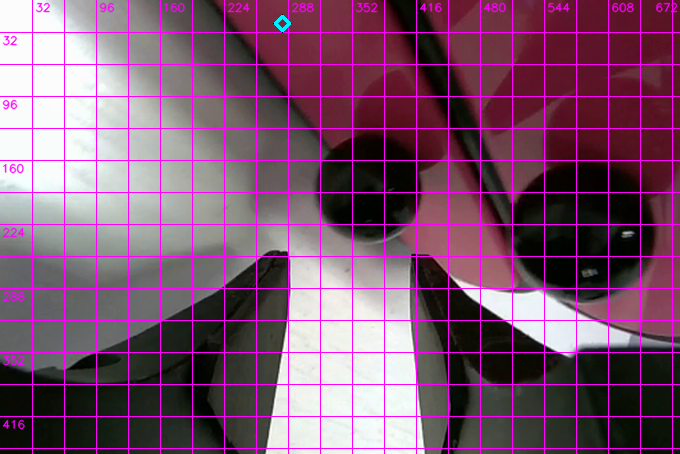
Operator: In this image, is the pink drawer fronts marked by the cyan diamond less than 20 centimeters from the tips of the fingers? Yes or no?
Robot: Yes.
